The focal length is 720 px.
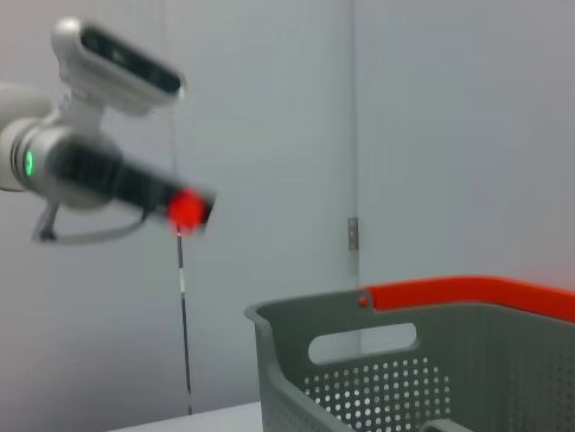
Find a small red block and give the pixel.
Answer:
(186,208)

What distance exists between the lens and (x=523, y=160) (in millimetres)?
679

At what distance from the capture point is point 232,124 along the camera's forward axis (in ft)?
3.066

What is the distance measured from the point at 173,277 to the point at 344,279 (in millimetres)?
235

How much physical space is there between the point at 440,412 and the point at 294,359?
165 mm

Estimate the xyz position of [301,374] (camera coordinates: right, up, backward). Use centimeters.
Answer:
(1.3, -14.2, -63.8)

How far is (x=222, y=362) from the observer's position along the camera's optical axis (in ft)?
3.220

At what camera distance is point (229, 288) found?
96.8 centimetres

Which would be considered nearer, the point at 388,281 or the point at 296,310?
the point at 296,310

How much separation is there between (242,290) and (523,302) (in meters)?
0.422

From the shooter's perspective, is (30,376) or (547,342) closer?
(547,342)

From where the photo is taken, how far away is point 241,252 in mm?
963

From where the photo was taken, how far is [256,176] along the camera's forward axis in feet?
3.123

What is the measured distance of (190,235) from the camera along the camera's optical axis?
939mm

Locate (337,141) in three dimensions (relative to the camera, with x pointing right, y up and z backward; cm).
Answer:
(6.7, 9.9, -96.8)

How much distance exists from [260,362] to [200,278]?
40.6 cm

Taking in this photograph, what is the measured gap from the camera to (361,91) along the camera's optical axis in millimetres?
936
